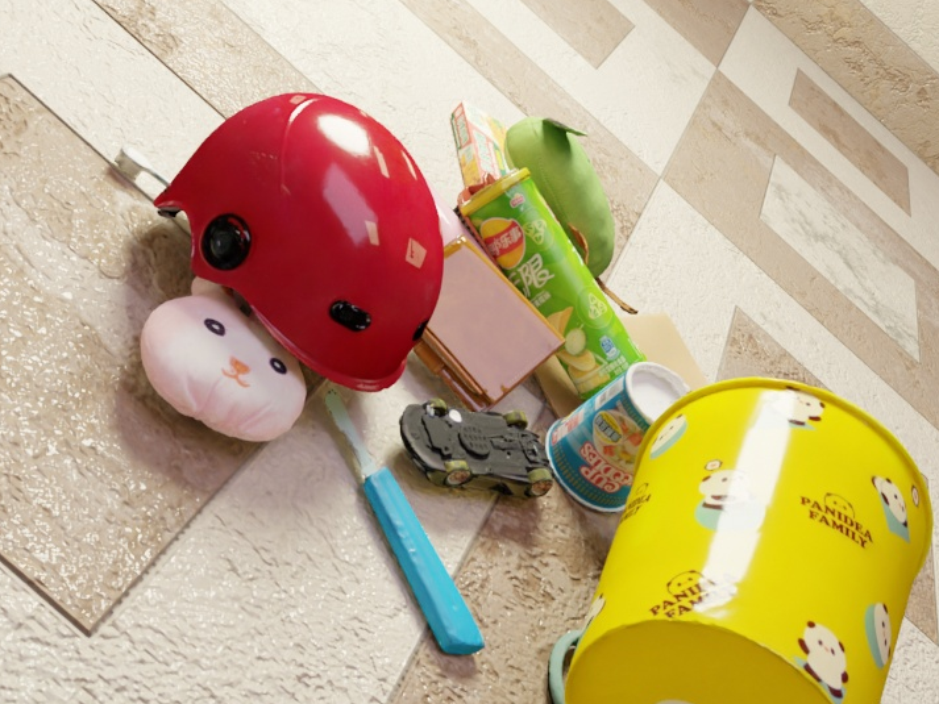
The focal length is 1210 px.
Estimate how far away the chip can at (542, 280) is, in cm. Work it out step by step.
Opposite edges: (489, 184), (615, 378)
Actual size parallel to the image plane ≈ 20.9 cm
Apparent size = √((615 − 489)² + (378 − 184)²) = 231 px
Depth = focal length × actual size ÷ apparent size = 1210 × 20.9 ÷ 231 = 109.5 cm
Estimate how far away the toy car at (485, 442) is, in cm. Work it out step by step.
Opposite edges: (400, 437), (547, 460)
Actual size parallel to the image plane ≈ 11.6 cm
Apparent size = √((547 − 400)² + (460 − 437)²) = 149 px
Depth = focal length × actual size ÷ apparent size = 1210 × 11.6 ÷ 149 = 94.2 cm
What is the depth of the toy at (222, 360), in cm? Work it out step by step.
Opposite edges: (155, 308), (283, 435)
Actual size parallel to the image plane ≈ 12.5 cm
Apparent size = √((283 − 155)² + (435 − 308)²) = 180 px
Depth = focal length × actual size ÷ apparent size = 1210 × 12.5 ÷ 180 = 84.0 cm
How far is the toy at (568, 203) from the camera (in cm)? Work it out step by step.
Opposite edges: (506, 130), (635, 311)
Actual size parallel to the image plane ≈ 22.5 cm
Apparent size = √((635 − 506)² + (311 − 130)²) = 222 px
Depth = focal length × actual size ÷ apparent size = 1210 × 22.5 ÷ 222 = 122.6 cm
